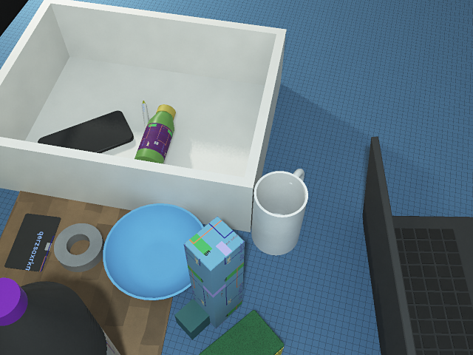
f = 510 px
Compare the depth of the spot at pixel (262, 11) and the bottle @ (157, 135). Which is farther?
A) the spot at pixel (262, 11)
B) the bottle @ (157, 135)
A)
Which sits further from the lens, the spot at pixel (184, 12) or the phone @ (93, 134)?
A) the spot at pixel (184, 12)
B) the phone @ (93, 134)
A)
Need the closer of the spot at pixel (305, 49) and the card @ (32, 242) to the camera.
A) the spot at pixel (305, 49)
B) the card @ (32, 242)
B)
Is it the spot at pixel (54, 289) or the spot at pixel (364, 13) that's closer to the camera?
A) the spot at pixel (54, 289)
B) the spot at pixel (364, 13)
A)
